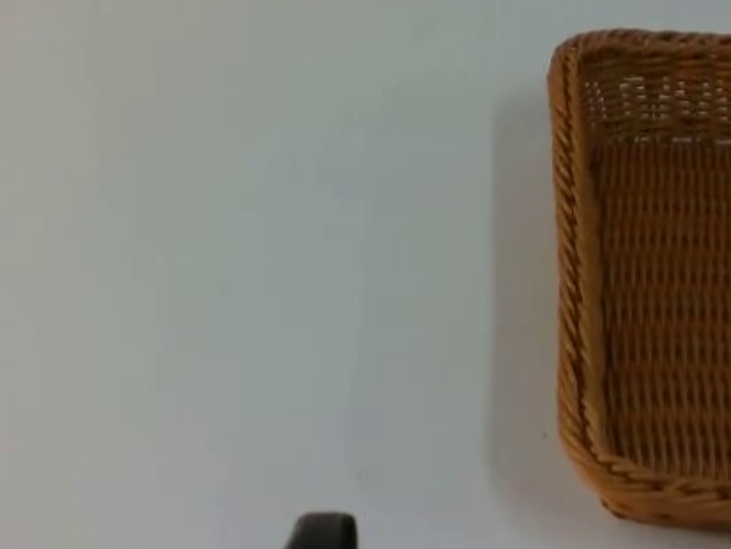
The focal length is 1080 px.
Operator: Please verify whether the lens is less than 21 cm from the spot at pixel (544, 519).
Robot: no
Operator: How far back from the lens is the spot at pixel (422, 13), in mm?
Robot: 723 mm
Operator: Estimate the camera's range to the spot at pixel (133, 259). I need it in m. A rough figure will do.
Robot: 0.58 m
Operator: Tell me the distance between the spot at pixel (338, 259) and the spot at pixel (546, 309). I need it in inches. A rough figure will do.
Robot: 4 in
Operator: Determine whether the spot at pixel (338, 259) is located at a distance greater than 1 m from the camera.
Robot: no
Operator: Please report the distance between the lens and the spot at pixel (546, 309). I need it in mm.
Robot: 555 mm
